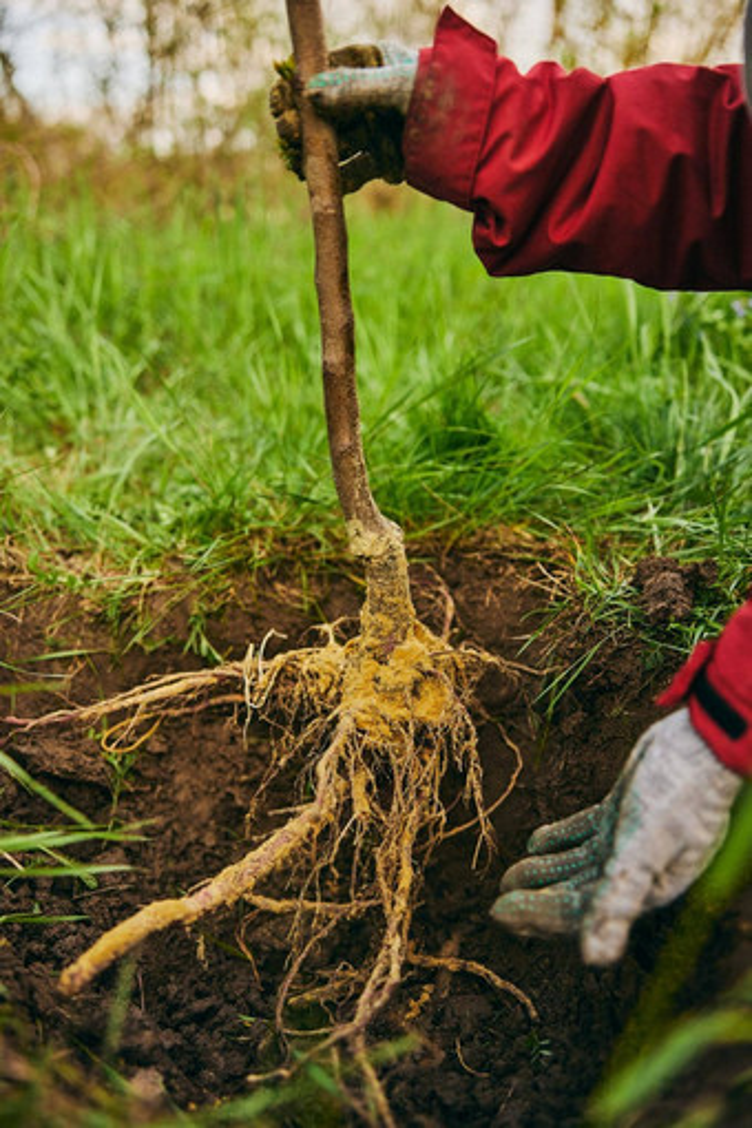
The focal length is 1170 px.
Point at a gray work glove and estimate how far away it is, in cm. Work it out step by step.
Position in the image: (624, 846)
Edges: (523, 934), (715, 757)
Size in the image = sqrt((715 - 523)^2 + (934 - 757)^2) = 261 px
Actual size ≈ 16.1 cm
Distance from the camera = focal length * actual size / size in the image = 1170 * 16.1 / 261 = 72.2 cm
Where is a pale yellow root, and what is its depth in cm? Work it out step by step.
Position in the image: (215, 888)
Edges: (60, 989), (339, 790)
Size in the image = sqrt((339 - 60)^2 + (989 - 790)^2) = 343 px
Actual size ≈ 24.6 cm
Distance from the camera = focal length * actual size / size in the image = 1170 * 24.6 / 343 = 83.9 cm
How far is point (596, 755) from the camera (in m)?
0.92
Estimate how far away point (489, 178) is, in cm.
81.6
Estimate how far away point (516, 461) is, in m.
1.11
